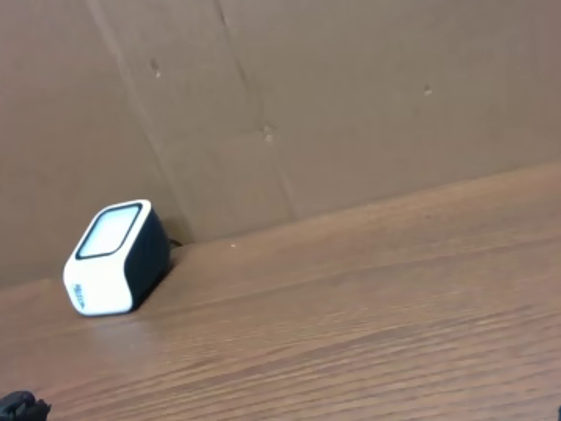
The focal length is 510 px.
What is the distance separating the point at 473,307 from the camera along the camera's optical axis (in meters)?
0.389

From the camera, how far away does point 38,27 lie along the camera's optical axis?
2.062ft

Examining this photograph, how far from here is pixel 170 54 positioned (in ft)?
2.000

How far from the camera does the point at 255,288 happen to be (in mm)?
540

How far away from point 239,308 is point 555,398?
0.302 meters

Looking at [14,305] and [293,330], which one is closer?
[293,330]

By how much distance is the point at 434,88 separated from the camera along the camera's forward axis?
56.6cm

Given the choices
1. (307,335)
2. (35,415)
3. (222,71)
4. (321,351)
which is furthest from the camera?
(222,71)

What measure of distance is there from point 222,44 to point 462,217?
33.0 centimetres

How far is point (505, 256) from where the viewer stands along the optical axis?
436 millimetres

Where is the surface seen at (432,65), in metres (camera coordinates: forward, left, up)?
(0.556, -0.168, 0.159)

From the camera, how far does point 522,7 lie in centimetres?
51.3

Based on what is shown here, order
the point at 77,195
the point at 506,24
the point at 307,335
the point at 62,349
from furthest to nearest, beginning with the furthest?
the point at 77,195 > the point at 62,349 > the point at 506,24 > the point at 307,335

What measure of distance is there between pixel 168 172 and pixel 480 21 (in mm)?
412

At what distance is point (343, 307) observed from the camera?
1.480ft

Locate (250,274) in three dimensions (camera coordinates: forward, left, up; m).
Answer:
(0.571, 0.032, -0.072)

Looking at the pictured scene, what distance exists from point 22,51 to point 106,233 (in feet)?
0.809

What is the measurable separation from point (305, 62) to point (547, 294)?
1.172 feet

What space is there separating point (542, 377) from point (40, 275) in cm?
73.8

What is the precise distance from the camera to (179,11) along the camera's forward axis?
1.922ft

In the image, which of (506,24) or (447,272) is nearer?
(447,272)

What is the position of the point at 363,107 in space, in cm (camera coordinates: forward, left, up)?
(59.1, -9.8, 11.8)

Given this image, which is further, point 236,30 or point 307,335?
point 236,30
